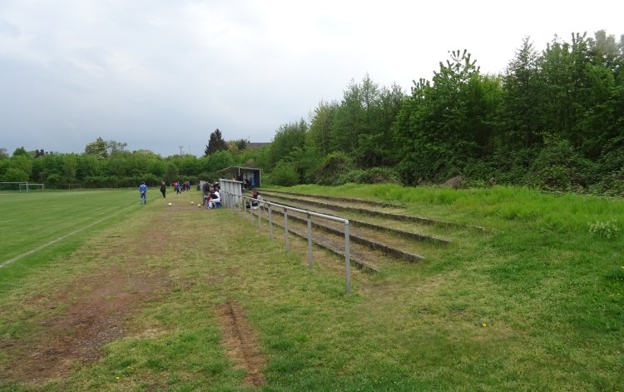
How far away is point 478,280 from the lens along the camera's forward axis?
18.1 feet

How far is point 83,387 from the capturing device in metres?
3.70

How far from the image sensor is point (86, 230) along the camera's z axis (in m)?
15.3

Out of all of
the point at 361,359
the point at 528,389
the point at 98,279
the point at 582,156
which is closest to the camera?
the point at 528,389

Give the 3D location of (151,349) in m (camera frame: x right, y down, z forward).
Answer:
(-1.71, 1.63, 4.41)

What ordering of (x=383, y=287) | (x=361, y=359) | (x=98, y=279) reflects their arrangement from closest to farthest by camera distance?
1. (x=361, y=359)
2. (x=383, y=287)
3. (x=98, y=279)

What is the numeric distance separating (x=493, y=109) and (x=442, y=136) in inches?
137

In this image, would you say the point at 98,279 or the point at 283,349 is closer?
the point at 283,349

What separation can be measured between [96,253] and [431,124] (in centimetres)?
2295

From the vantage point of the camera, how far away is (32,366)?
4242 mm

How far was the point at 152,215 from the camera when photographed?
21.5m

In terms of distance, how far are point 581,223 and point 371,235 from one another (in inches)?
167

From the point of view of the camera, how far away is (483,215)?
335 inches

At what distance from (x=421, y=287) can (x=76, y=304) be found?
17.0 feet

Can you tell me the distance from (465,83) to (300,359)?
26.6 meters

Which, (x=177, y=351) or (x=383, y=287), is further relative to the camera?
(x=383, y=287)

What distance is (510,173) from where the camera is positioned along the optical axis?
21.5m

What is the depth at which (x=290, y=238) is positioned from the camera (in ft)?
37.6

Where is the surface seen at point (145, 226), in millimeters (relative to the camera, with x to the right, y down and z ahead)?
(-6562, 1211, 16391)

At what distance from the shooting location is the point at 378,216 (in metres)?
11.6

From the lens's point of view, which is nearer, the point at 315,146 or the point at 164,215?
the point at 164,215

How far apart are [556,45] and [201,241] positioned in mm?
20257

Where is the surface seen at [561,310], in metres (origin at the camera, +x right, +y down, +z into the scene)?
(2.56, 1.17, 4.29)
